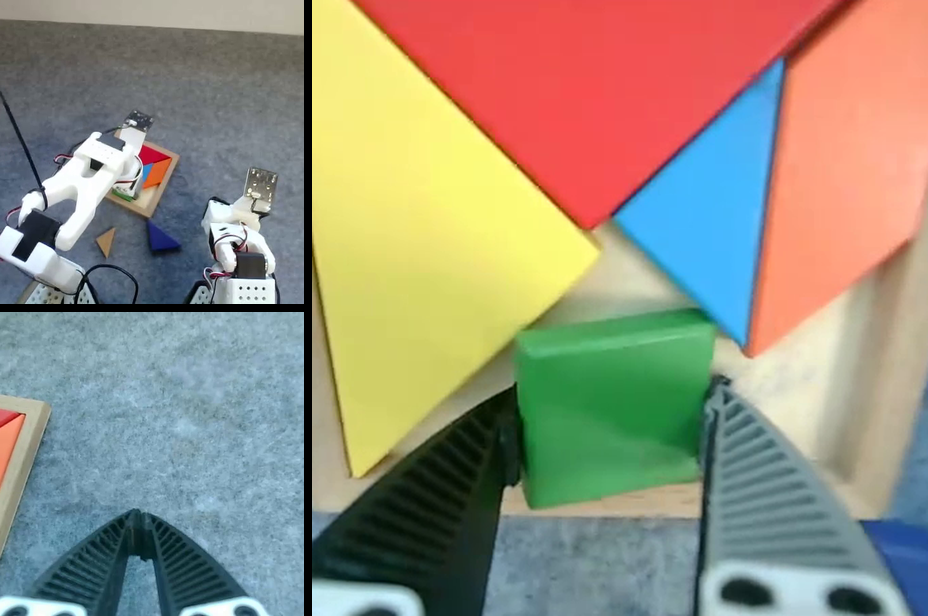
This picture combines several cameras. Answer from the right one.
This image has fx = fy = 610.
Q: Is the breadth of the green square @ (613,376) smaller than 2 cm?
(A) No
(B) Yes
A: A
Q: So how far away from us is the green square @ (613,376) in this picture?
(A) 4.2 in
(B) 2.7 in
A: A
